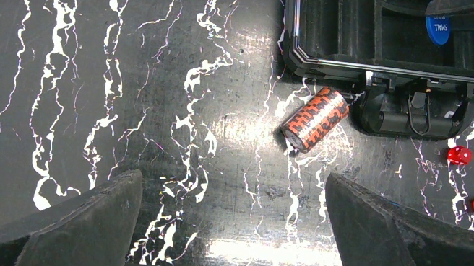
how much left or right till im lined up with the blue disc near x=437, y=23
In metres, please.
right 0.219 m
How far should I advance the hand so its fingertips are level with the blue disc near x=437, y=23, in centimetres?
about 23.1 cm
